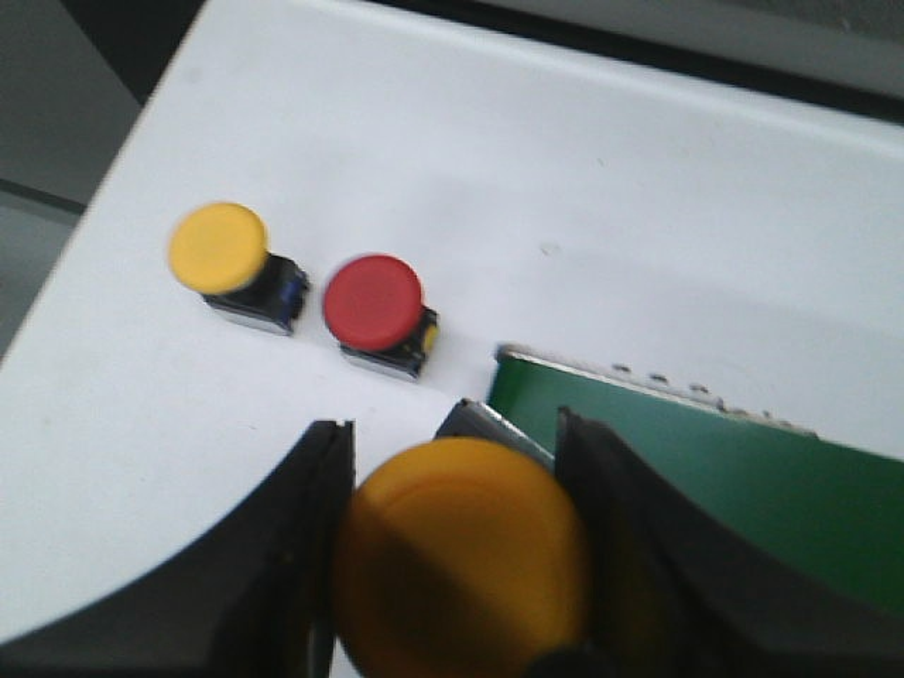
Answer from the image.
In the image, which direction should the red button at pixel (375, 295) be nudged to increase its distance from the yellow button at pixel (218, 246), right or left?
Right
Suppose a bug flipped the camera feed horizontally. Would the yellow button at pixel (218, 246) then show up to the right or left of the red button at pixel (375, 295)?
Right
